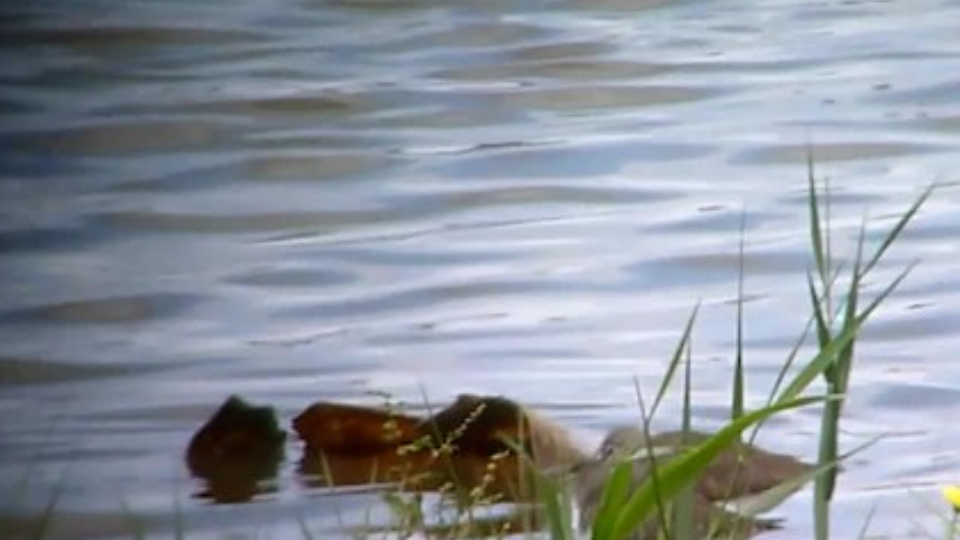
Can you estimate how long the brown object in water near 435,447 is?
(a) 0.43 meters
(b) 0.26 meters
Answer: b
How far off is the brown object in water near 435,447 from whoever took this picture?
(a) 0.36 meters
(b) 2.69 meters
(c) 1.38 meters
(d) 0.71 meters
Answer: b
